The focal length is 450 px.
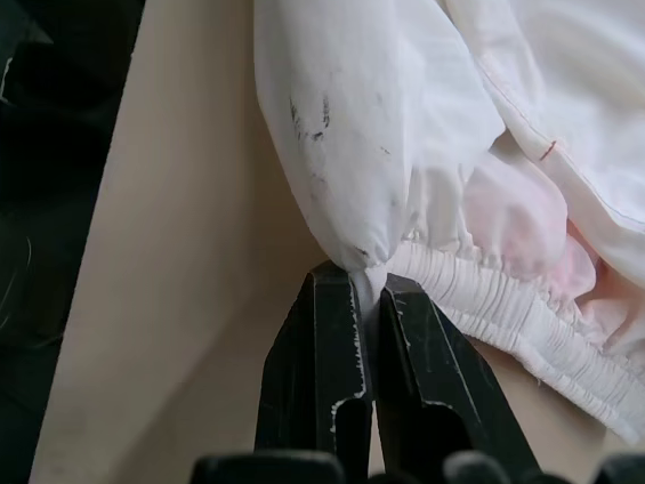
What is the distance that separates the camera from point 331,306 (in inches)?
2.83

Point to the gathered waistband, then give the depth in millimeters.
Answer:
[510,322], 124 millimeters

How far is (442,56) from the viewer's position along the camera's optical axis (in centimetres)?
11.6

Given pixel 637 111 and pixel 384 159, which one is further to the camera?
pixel 637 111

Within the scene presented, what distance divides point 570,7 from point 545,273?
93 millimetres

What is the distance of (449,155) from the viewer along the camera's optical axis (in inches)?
4.20

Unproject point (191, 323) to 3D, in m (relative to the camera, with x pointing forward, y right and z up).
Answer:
(0.106, -0.031, -0.019)

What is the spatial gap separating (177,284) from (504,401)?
2.95 inches

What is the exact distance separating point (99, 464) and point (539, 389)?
0.130m

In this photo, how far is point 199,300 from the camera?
0.107 m

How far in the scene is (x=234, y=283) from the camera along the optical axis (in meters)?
0.112

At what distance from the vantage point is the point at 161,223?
10.5cm

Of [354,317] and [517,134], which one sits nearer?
[354,317]

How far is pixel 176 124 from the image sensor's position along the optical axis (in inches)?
4.37

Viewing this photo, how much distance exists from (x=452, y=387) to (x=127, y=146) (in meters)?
0.087

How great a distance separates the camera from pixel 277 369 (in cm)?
6.6

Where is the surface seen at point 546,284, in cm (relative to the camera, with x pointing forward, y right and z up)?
(12.8, 6.4, -1.2)
